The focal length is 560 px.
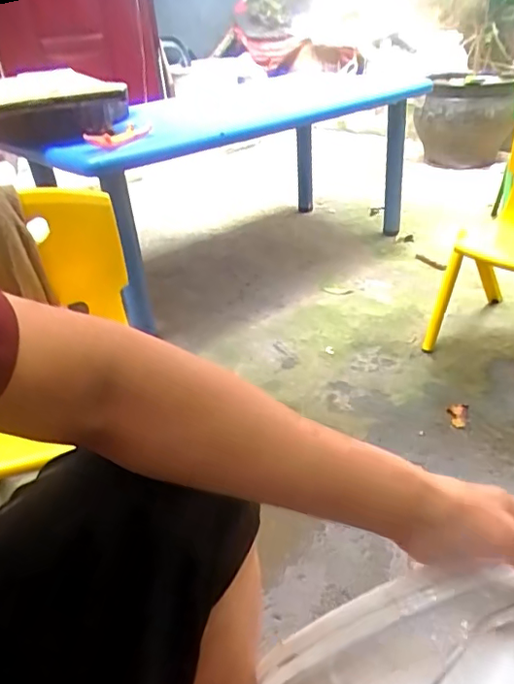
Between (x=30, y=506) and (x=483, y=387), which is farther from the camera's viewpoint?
(x=483, y=387)

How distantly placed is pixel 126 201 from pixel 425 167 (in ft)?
6.067

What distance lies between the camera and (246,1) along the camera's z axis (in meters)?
2.490

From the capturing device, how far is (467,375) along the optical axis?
119.3cm

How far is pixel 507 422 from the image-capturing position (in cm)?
105.9

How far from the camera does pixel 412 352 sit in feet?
4.216

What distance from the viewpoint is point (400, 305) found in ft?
4.892

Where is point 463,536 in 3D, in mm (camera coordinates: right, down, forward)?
(135, 127, 362)

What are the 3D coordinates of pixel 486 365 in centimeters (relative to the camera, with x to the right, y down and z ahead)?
(51.3, 5.2, 124.9)

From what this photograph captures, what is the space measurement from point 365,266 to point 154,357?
146.0cm

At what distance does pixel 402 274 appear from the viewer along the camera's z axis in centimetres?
164.5

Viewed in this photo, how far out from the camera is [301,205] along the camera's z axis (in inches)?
79.57

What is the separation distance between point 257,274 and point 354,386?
56.5 centimetres

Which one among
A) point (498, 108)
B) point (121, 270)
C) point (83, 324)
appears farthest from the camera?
point (498, 108)

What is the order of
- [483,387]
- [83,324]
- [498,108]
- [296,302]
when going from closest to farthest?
1. [83,324]
2. [483,387]
3. [296,302]
4. [498,108]

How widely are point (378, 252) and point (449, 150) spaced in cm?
95.2

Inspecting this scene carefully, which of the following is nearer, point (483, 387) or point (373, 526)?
point (373, 526)

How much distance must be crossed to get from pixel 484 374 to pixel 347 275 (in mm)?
551

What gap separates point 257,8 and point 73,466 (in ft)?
8.473

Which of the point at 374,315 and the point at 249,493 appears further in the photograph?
the point at 374,315

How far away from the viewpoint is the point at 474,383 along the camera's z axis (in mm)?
1167

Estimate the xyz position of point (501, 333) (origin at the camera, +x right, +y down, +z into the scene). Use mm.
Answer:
(584, -21, 1334)

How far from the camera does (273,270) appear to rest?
1687 millimetres
